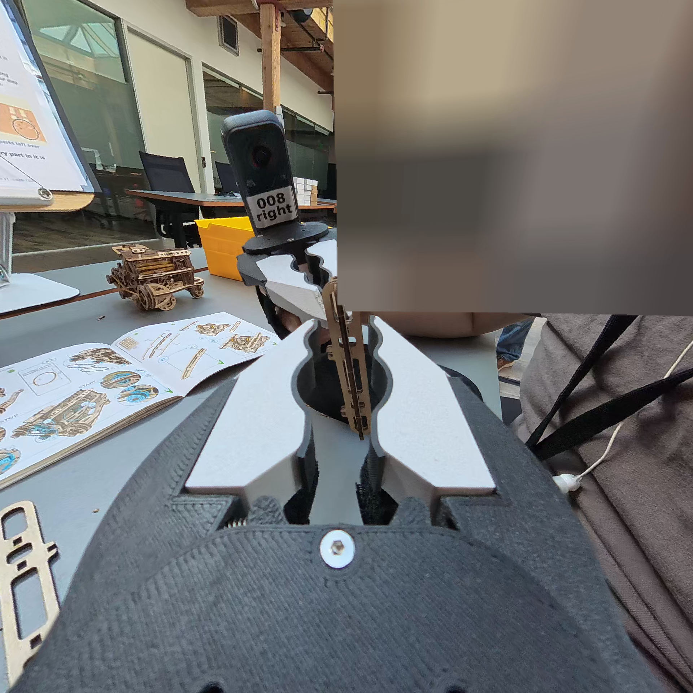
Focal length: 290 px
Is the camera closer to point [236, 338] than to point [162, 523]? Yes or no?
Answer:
No.
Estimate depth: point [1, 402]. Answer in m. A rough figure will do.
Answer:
~0.23 metres.
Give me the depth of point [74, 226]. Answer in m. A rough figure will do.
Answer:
~3.82 metres.
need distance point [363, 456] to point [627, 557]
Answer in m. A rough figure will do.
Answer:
~0.17 metres.
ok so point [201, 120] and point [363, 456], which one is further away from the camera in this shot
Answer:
Point [201, 120].
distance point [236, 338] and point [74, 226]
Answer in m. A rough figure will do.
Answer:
~5.11 metres.
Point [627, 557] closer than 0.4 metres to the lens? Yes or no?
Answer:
Yes.
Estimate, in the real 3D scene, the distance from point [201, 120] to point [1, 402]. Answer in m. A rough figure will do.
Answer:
~5.84 metres.
